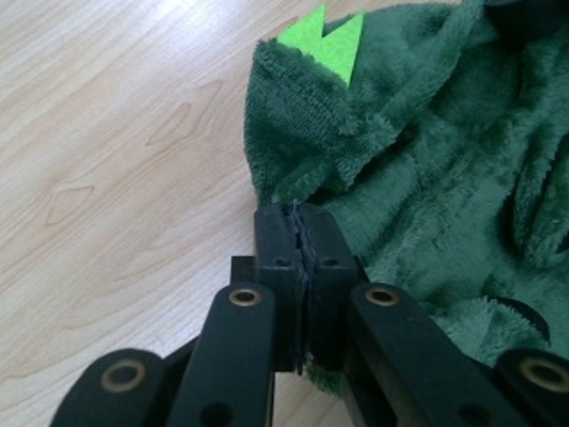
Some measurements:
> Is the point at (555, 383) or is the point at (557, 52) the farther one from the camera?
the point at (557, 52)
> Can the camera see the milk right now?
no
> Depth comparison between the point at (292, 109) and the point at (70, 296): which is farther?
the point at (70, 296)
